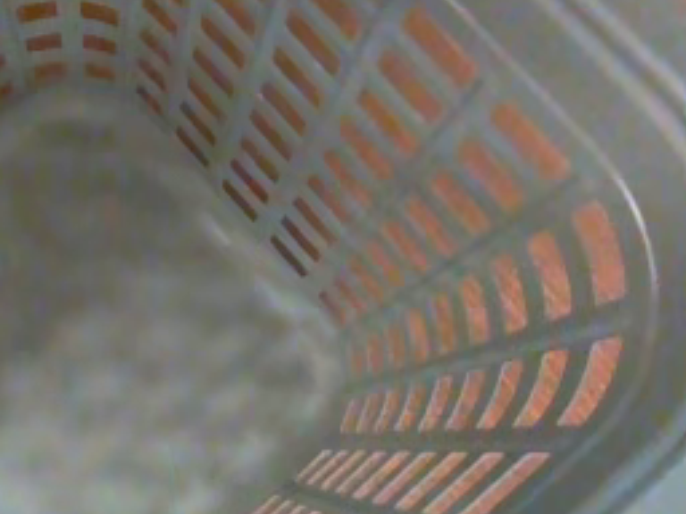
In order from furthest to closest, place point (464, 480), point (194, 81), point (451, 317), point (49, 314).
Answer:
point (49, 314), point (194, 81), point (451, 317), point (464, 480)

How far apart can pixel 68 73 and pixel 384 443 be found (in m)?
0.245

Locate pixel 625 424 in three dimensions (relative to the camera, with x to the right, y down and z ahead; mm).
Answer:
(60, 37, 201)

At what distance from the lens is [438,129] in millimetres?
267

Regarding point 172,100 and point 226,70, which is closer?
point 226,70

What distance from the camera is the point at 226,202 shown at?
1.419ft

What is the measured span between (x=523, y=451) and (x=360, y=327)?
0.179m

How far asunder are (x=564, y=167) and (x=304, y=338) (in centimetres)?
21.6

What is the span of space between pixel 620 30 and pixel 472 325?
0.414 ft

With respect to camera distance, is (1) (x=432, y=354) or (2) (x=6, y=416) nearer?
(1) (x=432, y=354)

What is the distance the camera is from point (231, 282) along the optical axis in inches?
16.94

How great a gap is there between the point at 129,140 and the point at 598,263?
0.264m

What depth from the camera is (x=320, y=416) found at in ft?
1.377

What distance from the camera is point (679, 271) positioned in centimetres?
21.0

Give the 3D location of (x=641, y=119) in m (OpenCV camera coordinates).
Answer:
(0.064, -0.030, 0.212)

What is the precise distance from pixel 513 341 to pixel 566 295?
2.1 centimetres

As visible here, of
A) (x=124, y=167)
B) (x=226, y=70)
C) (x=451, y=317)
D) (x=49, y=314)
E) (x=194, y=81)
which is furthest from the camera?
(x=124, y=167)

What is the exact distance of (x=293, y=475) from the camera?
0.410 meters

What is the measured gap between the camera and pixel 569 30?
213 millimetres

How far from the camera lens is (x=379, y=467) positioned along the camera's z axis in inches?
12.48

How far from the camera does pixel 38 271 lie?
0.412 metres

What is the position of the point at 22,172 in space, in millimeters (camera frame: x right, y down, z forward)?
(-162, -44, 424)

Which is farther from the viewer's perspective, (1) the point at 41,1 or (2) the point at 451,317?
(1) the point at 41,1
